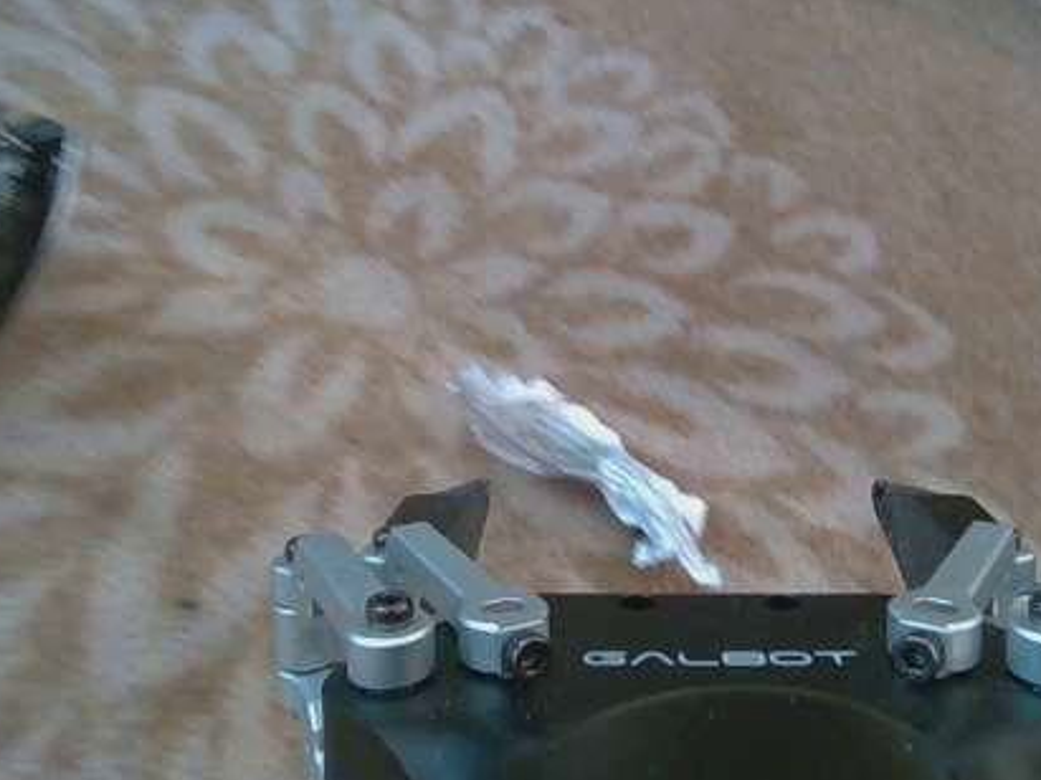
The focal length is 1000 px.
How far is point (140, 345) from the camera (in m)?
0.27
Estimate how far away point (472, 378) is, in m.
0.27
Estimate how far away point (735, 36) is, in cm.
53.3
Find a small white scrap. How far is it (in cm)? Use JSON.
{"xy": [538, 431], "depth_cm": 27.2}
